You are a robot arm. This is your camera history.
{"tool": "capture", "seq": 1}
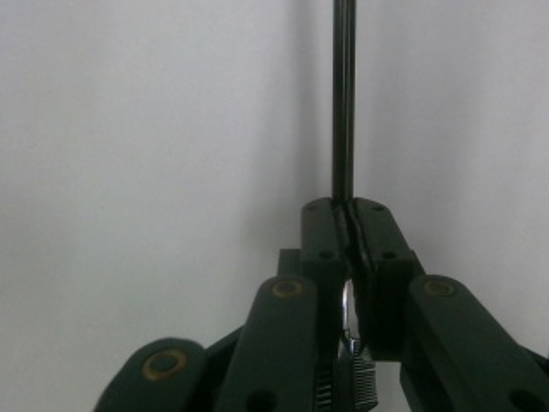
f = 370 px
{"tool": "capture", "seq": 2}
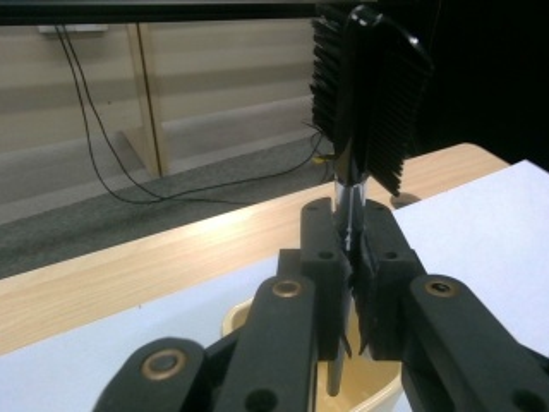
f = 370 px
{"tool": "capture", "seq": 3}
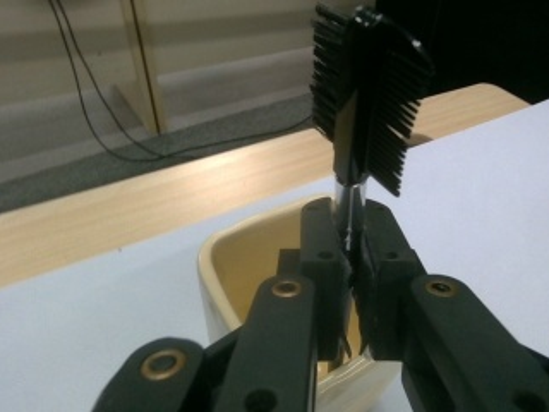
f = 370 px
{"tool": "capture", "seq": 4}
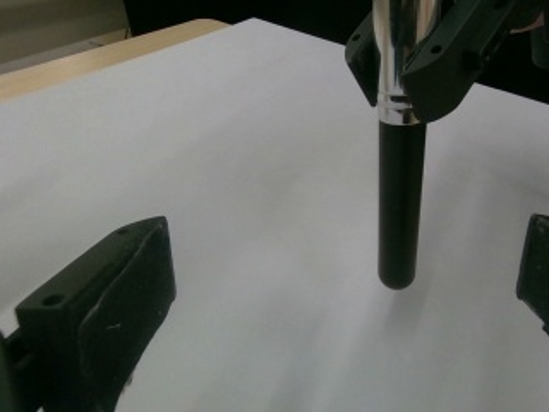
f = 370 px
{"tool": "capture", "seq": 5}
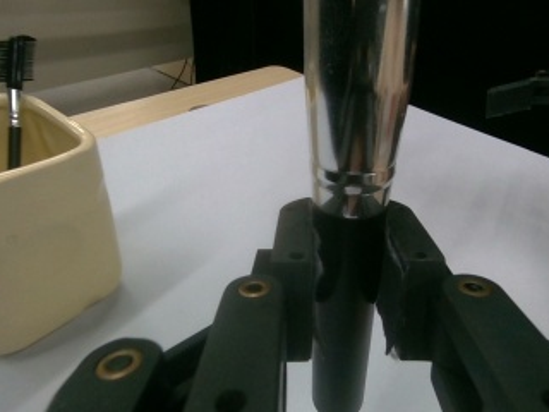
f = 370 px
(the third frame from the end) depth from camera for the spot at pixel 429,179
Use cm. I'd estimate 36.6 cm.
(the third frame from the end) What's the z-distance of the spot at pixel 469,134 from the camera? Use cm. Maybe 43.1 cm.
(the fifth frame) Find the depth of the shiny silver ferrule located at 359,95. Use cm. 6.5 cm or so.
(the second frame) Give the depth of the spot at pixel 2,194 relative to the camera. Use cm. The camera is 128.5 cm from the spot at pixel 2,194.
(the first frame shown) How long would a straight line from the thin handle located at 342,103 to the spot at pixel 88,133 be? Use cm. approx 7.3 cm
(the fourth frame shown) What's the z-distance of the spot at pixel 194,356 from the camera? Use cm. It's roughly 18.6 cm from the lens.
